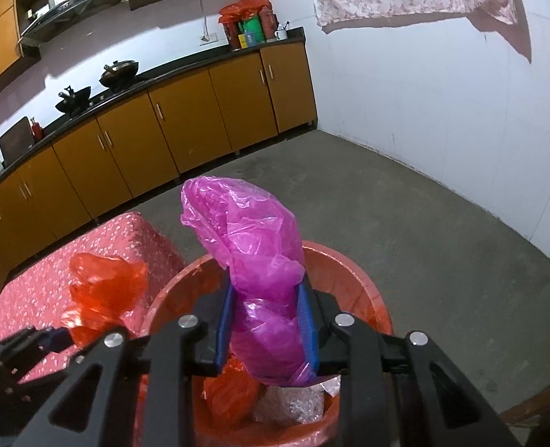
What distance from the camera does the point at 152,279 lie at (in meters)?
0.38

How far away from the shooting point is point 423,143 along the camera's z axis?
1.10 meters

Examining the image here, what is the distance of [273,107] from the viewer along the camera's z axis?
1.68 metres

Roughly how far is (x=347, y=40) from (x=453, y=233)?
1197mm

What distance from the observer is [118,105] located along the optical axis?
1.19 m

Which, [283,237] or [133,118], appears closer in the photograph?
[283,237]

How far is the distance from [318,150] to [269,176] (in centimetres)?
42.7

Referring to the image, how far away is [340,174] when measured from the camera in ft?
4.47

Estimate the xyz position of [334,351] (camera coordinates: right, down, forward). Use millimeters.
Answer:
(19, 40, 68)

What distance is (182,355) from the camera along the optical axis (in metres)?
0.06

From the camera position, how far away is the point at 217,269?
1.127 feet

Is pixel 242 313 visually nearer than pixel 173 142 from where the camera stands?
Yes

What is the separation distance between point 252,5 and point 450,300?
88.95 inches

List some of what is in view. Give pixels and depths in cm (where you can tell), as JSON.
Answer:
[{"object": "floor", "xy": [409, 232], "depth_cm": 92.8}, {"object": "red bag", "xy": [105, 289]}, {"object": "crumpled magenta plastic bag", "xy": [251, 241], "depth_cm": 11.6}]

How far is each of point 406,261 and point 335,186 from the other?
0.60 m

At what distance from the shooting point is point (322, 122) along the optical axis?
1847 mm

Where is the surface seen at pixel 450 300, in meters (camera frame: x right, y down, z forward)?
(0.587, 0.262, 0.654)

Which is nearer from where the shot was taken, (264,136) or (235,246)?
(235,246)
